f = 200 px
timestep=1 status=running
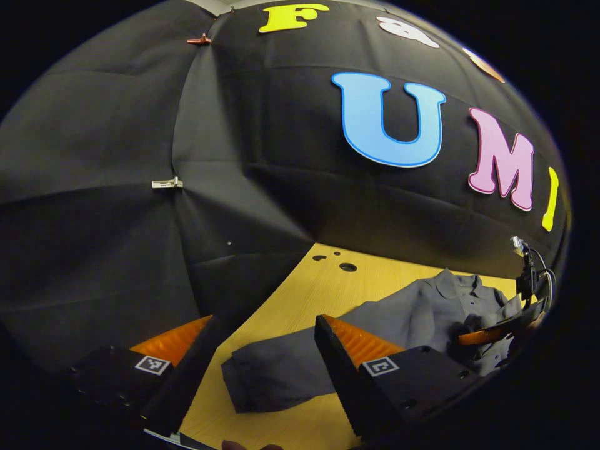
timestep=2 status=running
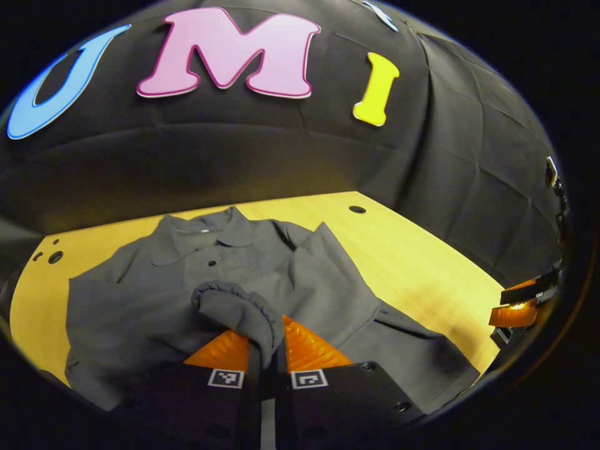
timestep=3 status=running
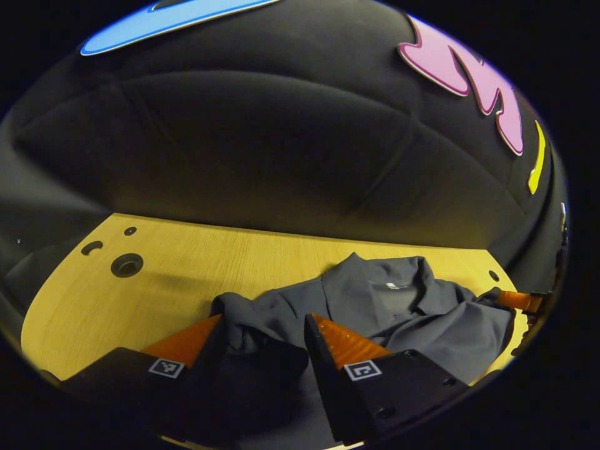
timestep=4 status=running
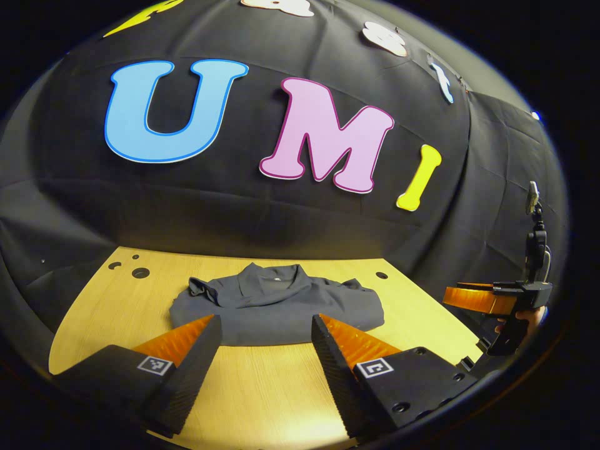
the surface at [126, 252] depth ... 475mm.
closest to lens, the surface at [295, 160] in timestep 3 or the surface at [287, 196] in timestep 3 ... The surface at [295, 160] in timestep 3.
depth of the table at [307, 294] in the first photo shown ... 415mm.
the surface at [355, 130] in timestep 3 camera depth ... 186mm.
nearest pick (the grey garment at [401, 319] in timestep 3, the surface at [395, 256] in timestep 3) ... The grey garment at [401, 319] in timestep 3.
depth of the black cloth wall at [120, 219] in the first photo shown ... 342mm.
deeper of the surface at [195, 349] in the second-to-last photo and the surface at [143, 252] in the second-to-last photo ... The surface at [143, 252] in the second-to-last photo.
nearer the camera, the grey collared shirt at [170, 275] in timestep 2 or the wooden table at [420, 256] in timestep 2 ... The grey collared shirt.
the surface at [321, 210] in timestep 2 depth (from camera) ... 547mm.
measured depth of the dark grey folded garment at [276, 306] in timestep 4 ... 454mm.
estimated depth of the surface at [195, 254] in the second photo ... 321mm.
